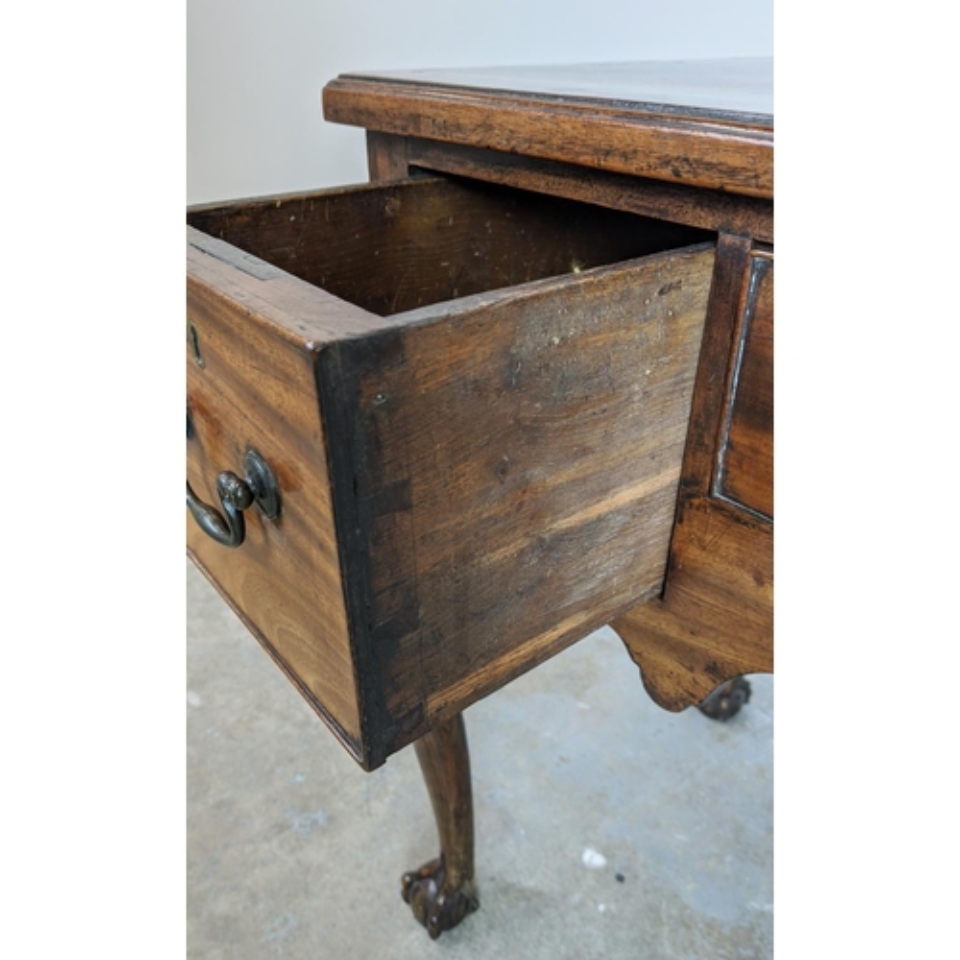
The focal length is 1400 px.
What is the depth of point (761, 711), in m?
2.129
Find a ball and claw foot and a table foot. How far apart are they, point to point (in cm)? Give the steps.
Ball and claw foot: at (438, 897), depth ≈ 167.4 cm
Table foot: at (456, 832), depth ≈ 162.9 cm
Offset in the image plane ≈ 9.2 cm
Depth offset = 167.4 - 162.9 = 4.5 cm
Straight-line distance = √(offset in the image plane² + depth offset²) = √(9.2² + 4.5²) = 10.2 cm
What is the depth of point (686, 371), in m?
1.150
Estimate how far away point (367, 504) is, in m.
0.983
